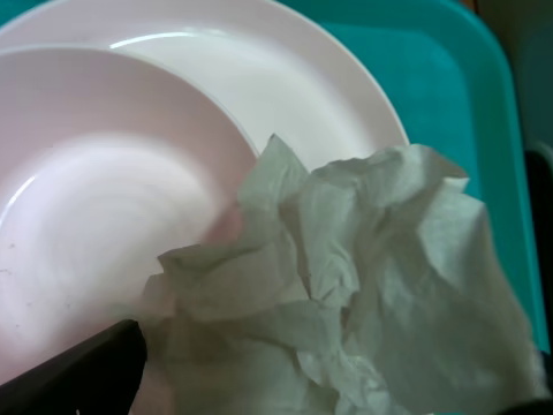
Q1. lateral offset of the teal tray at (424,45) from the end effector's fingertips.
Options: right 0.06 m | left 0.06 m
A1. right 0.06 m

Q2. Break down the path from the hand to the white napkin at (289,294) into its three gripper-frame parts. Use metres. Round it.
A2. Left 0.00 m / up 0.02 m / back 0.01 m

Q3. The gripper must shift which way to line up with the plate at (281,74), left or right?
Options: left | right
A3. left

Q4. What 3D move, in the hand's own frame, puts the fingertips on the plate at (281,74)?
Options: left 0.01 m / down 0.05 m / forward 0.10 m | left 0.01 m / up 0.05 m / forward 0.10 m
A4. left 0.01 m / up 0.05 m / forward 0.10 m

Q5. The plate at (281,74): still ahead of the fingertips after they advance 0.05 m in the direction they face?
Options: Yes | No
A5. Yes

